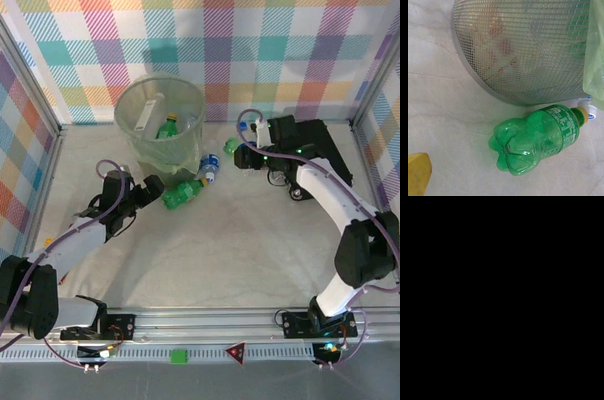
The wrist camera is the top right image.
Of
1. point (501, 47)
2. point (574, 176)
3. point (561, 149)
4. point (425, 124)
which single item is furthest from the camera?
point (574, 176)

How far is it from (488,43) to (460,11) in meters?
0.063

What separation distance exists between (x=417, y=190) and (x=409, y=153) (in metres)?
0.103

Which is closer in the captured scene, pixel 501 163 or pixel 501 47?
pixel 501 47

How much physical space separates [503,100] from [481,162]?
8.4 cm

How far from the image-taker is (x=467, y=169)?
198mm

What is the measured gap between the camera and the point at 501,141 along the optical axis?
19.0 cm

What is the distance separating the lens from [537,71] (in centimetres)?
15.4

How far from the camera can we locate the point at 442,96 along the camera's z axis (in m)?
0.202

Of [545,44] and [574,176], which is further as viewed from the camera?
[574,176]

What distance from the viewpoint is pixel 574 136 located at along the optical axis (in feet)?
0.719

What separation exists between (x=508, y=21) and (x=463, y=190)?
17.6 cm

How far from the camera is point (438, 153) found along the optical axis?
0.613 feet

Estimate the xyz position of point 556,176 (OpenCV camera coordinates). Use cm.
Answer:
(7.9, 12.2, 26.5)

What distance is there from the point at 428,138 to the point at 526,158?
0.104 meters

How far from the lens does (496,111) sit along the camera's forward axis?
23.4cm

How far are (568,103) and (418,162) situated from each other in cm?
27.9

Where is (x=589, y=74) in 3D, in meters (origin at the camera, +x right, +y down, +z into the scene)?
(0.056, -0.016, 0.113)

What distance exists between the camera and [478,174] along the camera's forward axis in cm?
20.3

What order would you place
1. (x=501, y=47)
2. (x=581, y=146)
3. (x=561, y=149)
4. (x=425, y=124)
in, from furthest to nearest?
1. (x=581, y=146)
2. (x=561, y=149)
3. (x=425, y=124)
4. (x=501, y=47)

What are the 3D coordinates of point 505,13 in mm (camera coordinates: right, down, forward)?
(-1, -68, 139)

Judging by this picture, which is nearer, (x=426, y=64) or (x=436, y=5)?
(x=426, y=64)

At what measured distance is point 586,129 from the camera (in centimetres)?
32.9
